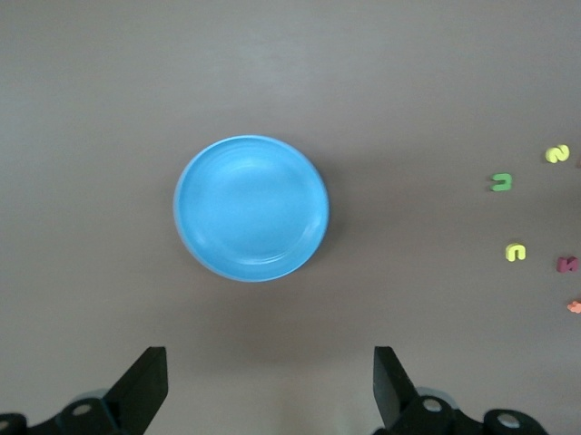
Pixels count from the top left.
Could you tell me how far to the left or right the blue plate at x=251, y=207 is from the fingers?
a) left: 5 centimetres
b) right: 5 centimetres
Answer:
a) left: 5 centimetres
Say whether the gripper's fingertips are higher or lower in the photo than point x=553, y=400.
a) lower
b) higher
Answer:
b) higher
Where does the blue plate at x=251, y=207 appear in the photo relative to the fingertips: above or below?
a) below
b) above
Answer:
b) above
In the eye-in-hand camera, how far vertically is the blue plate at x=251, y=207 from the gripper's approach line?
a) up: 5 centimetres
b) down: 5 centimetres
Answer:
a) up: 5 centimetres
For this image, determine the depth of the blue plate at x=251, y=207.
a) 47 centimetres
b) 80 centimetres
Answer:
a) 47 centimetres
